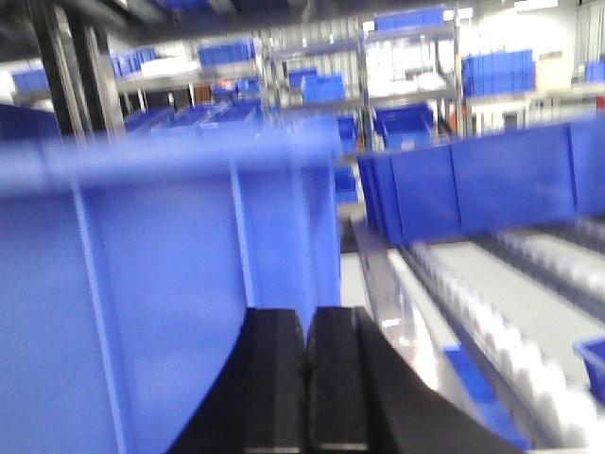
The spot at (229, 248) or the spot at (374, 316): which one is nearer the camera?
the spot at (229, 248)

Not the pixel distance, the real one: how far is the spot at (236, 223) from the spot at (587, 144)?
approximately 76.3 cm

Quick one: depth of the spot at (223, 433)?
approximately 7.1 cm

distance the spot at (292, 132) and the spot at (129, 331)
approximately 10.5 cm

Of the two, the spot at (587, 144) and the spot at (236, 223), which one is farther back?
the spot at (587, 144)

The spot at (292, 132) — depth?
approximately 17.8 cm

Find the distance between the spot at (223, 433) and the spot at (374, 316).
approximately 35.8 cm

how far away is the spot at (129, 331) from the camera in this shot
approximately 19.3 cm

